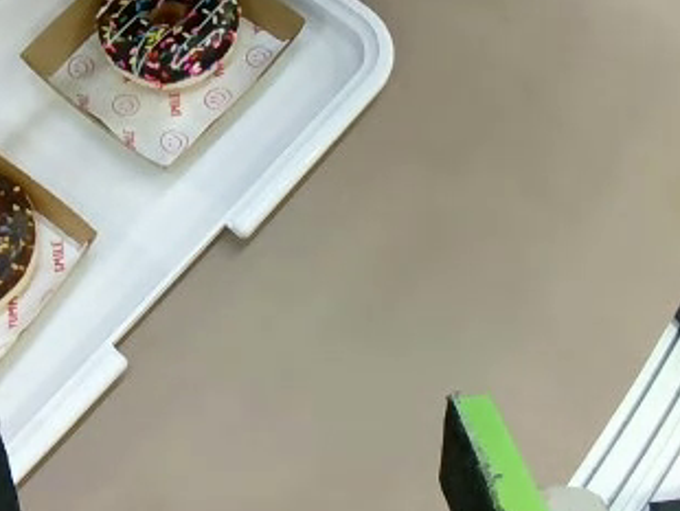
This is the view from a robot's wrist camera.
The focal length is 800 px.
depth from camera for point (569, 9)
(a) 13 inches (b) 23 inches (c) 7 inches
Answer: (b)
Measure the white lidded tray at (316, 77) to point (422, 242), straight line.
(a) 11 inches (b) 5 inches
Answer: (b)
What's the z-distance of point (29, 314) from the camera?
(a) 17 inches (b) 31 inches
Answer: (a)
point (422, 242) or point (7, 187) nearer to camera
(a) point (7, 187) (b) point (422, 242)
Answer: (a)
